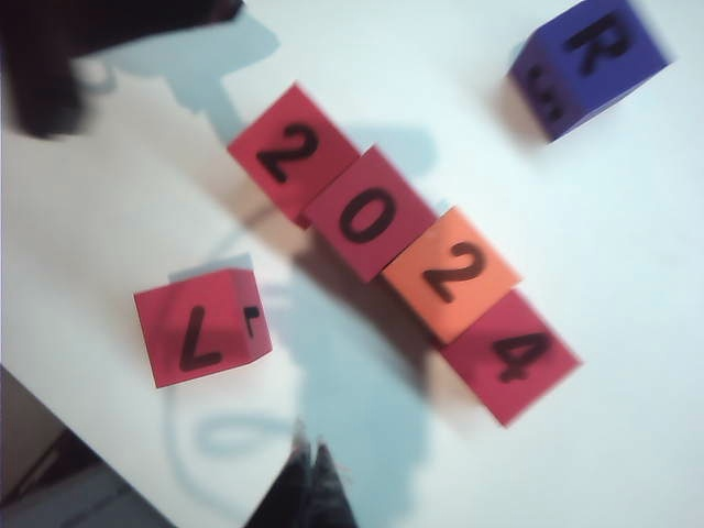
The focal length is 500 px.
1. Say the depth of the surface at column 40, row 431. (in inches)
Around 42.1 inches
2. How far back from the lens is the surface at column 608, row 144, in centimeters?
Around 30.1 centimeters
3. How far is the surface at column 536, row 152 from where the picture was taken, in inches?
Around 11.9 inches
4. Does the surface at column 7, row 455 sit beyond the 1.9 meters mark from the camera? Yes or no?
No
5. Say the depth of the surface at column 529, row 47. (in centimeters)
Around 26.5 centimeters
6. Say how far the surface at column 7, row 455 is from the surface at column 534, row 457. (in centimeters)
Around 118.7 centimeters
